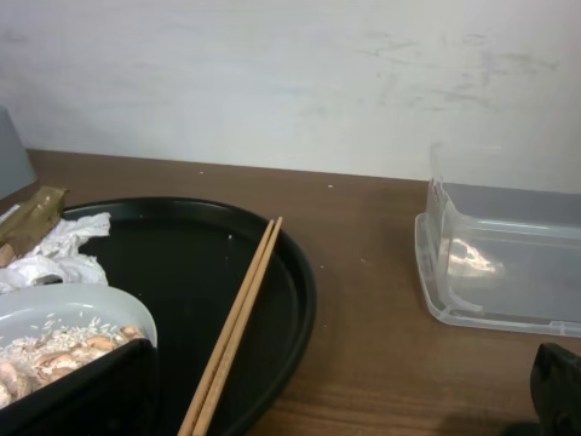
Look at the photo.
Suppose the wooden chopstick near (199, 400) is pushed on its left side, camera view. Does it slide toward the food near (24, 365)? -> no
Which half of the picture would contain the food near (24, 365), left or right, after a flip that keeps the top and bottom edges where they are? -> right
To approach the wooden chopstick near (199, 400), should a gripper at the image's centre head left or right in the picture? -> left
